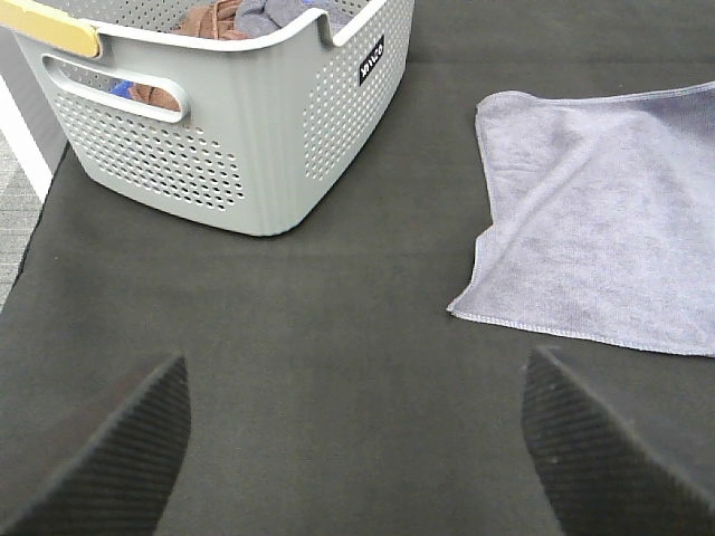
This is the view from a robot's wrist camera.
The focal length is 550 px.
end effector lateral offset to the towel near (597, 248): 0.22 metres right
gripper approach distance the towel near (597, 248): 0.35 metres
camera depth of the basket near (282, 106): 0.39 metres
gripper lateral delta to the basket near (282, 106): 0.05 metres left
